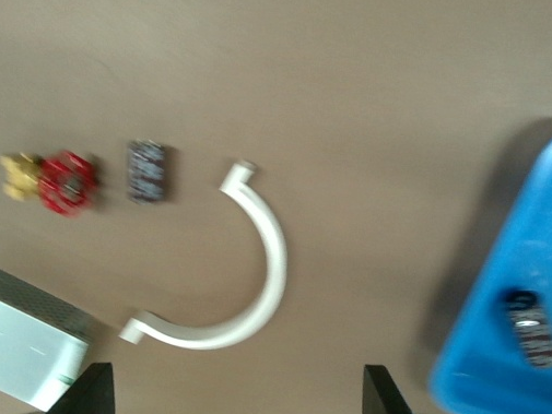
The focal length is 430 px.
[INFO] pixel (519, 365) z-depth (meters): 0.38
[INFO] depth to the small dark cylinder @ (147, 170) (meters): 0.33
[INFO] line length the white box @ (10, 338) to the small dark cylinder @ (147, 170) (meters): 0.21
